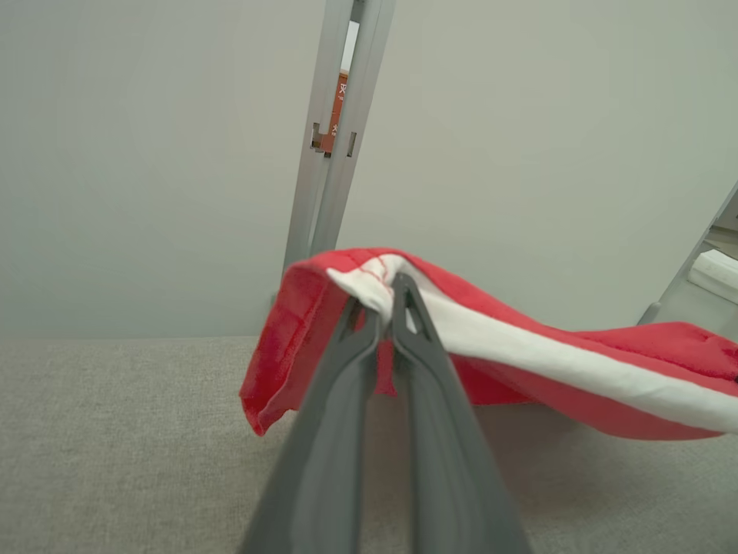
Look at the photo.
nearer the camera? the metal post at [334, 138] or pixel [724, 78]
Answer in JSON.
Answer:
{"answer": "metal post at [334, 138]"}
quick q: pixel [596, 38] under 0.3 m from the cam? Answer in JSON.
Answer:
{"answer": false}
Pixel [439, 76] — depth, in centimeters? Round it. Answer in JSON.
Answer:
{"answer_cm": 51}
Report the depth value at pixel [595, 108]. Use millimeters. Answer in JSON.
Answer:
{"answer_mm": 614}
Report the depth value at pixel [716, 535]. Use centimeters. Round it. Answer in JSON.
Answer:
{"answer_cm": 24}
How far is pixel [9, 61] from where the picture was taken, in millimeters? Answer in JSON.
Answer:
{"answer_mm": 356}
